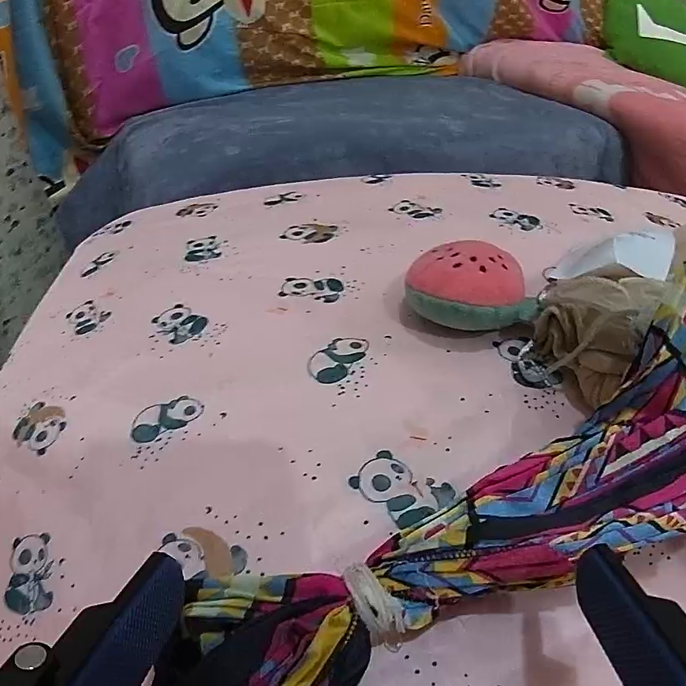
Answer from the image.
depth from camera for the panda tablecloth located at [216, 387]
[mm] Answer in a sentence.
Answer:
The panda tablecloth located at [216, 387] has a depth from the camera of 208 mm.
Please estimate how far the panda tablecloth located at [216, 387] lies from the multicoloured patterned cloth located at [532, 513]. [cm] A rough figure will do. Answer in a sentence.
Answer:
The estimated distance from the multicoloured patterned cloth located at [532, 513] to the panda tablecloth located at [216, 387] is 14 cm.
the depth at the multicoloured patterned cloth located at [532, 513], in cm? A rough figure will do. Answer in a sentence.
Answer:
Relative to the camera, the multicoloured patterned cloth located at [532, 513] sits at a depth of 13 cm.
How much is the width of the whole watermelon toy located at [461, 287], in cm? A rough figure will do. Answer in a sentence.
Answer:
The true width of the whole watermelon toy located at [461, 287] is 6 cm.
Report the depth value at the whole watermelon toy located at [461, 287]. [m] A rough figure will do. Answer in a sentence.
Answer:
From the lens, the whole watermelon toy located at [461, 287] is about 0.20 m away.
